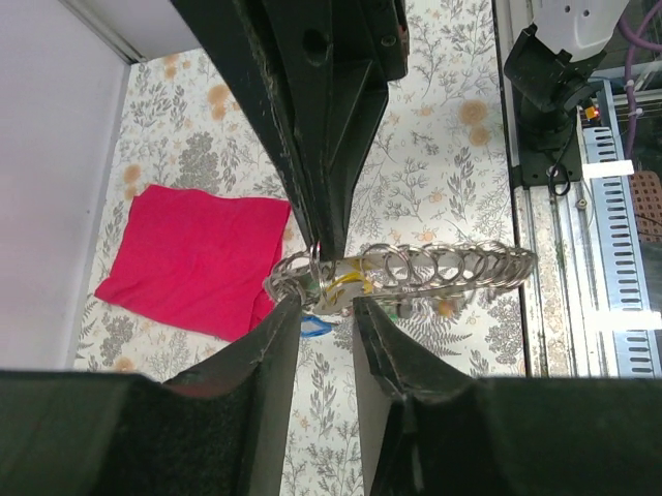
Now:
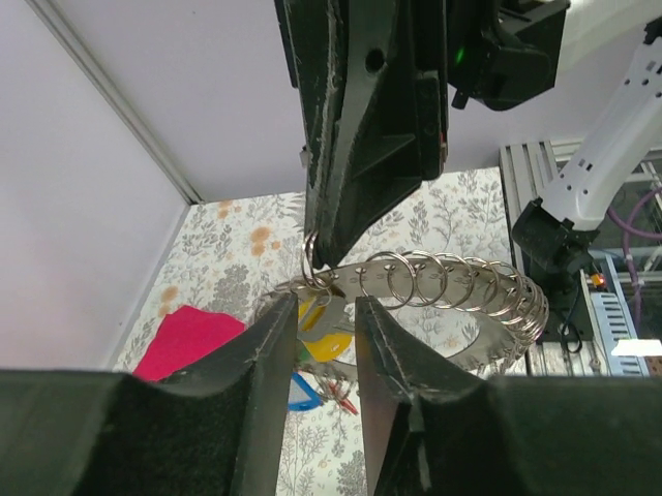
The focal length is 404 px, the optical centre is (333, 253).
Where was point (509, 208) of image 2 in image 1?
[499, 32]
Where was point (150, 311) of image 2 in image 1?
[116, 195]
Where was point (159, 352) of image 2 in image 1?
[137, 237]
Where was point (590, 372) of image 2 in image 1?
[575, 214]
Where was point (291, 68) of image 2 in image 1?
moved
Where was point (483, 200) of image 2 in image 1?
[470, 26]
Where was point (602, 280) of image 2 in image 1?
[597, 112]
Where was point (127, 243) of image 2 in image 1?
[68, 121]
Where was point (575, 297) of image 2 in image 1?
[568, 136]
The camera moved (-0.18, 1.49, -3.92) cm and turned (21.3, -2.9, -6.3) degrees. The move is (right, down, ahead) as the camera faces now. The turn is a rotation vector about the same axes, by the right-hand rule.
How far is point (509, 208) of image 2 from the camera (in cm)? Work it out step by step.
In image 1: (499, 32)
Lens distortion: small
Without the rotation = (499, 32) rotated by (-21.3, 2.9, 6.3) degrees = (517, 216)
Disparity in x = 517 - 509 = 8 px, too small to triangulate
Depth by eye ≈ 69.1 cm
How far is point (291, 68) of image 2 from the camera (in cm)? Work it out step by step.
In image 1: it moved, so can't triangulate
Depth by eye ≈ 18.6 cm
